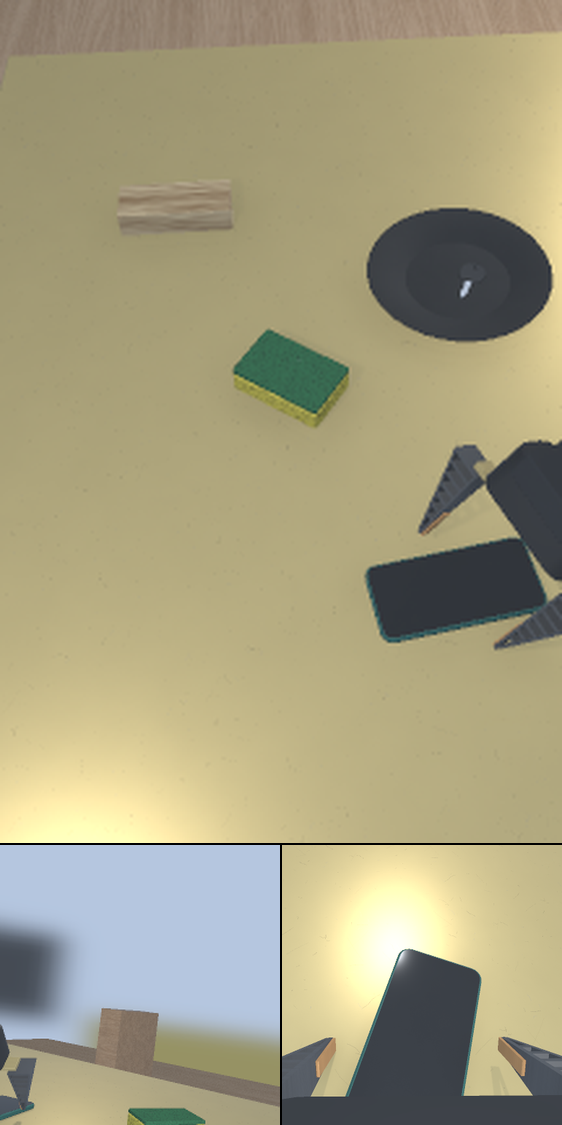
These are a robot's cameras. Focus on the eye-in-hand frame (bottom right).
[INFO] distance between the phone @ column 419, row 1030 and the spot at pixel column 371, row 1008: 4 centimetres
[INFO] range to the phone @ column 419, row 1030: 16 centimetres
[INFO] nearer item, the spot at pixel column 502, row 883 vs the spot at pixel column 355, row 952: The spot at pixel column 355, row 952
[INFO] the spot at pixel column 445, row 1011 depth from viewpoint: 17 centimetres
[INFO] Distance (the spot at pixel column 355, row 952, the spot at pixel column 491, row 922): 13 centimetres
